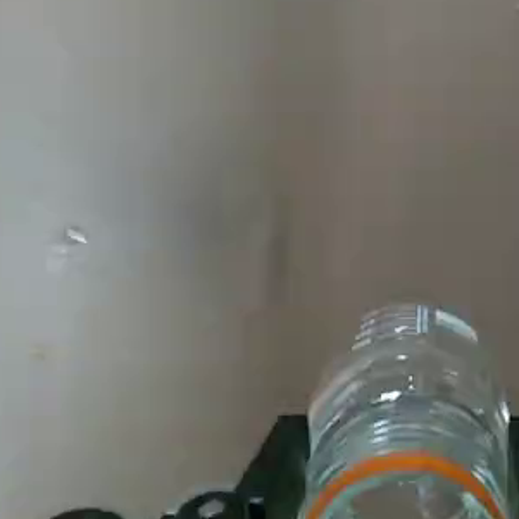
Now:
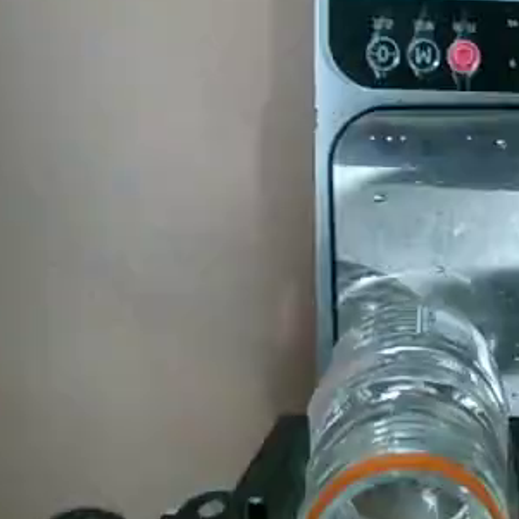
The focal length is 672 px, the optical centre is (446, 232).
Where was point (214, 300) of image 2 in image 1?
out of view
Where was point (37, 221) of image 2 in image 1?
hidden
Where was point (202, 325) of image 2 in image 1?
out of view
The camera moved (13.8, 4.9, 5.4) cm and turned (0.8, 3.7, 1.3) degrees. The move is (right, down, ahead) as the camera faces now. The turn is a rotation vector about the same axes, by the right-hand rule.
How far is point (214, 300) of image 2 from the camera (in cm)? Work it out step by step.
Same point in image 1: out of view, so can't triangulate
Estimated depth ≈ 26.7 cm
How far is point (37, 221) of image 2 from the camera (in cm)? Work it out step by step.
Same point in image 1: hidden, so can't triangulate
Estimated depth ≈ 25.6 cm
